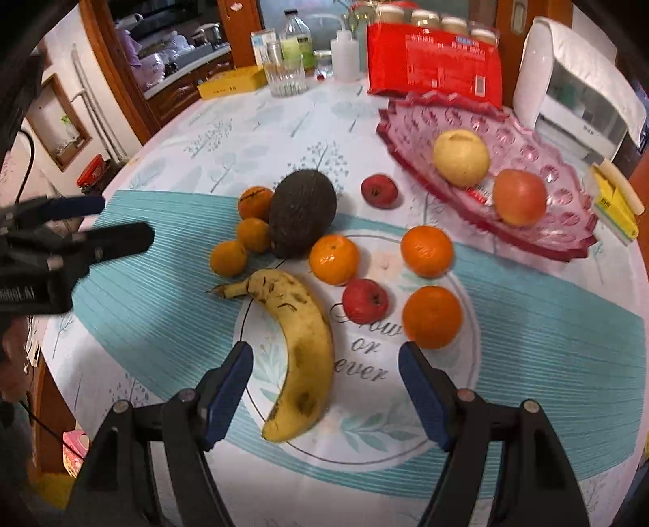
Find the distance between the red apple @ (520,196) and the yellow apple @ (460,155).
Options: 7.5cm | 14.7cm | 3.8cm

7.5cm

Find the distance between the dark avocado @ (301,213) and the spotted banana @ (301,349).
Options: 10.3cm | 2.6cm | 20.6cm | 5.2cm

10.3cm

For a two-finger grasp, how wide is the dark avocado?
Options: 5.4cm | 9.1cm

5.4cm

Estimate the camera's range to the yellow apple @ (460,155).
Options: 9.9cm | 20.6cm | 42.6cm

20.6cm

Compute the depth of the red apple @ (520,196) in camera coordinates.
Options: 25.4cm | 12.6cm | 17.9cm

17.9cm

